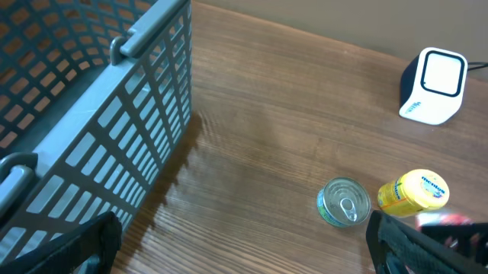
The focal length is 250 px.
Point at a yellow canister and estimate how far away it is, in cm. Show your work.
Location: (414, 194)
Endpoints: (407, 173), (417, 211)
Apparent span = sqrt((417 - 407)**2 + (211 - 173)**2) = 39 px
Physical span ~ 5.5 cm
Depth = focal length * physical span / apparent span = 250 * 5.5 / 39 = 35.3 cm
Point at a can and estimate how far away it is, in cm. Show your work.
Location: (343, 198)
Endpoints: (326, 221), (361, 186)
Apparent span = sqrt((361 - 326)**2 + (221 - 186)**2) = 49 px
Physical span ~ 8.0 cm
Depth = focal length * physical span / apparent span = 250 * 8.0 / 49 = 40.8 cm
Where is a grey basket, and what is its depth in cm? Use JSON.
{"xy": [95, 96], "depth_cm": 15.9}
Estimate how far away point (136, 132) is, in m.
0.250
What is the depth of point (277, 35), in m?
0.595
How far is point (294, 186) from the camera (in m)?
0.423
